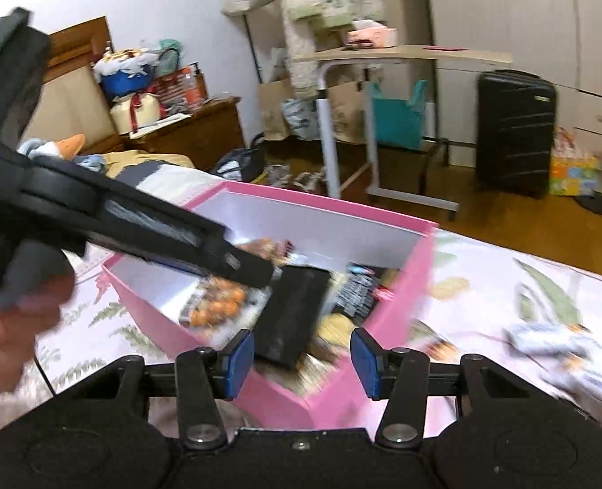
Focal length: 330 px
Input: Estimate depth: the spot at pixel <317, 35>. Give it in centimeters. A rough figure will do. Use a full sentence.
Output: The camera is separated from the spot at pixel <317, 35> by 121 centimeters.
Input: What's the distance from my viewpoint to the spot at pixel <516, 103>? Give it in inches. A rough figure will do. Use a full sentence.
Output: Along the camera's viewing axis, the spot at pixel <516, 103> is 41 inches out.
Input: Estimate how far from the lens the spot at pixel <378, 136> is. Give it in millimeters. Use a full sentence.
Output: From the lens, the spot at pixel <378, 136> is about 1348 millimeters away.
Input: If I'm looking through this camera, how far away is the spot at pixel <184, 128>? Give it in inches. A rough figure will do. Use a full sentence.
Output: From where the picture was taken, the spot at pixel <184, 128> is about 43 inches away.
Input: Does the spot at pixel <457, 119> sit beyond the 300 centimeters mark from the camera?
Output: No
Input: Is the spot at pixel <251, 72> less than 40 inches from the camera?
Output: No
